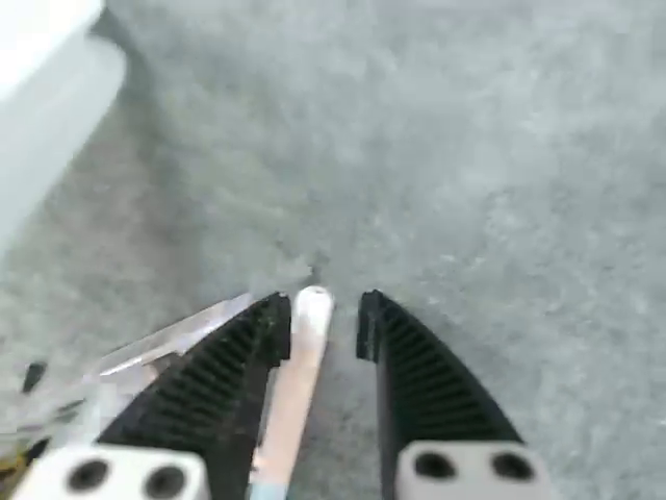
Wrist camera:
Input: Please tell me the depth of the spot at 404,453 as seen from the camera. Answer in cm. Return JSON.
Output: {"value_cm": 7.5}
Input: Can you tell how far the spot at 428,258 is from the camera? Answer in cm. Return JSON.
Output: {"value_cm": 14.8}
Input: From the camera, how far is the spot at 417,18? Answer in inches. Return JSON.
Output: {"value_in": 5.1}
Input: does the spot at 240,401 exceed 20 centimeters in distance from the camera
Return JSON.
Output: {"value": false}
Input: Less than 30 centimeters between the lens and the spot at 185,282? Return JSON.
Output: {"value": true}
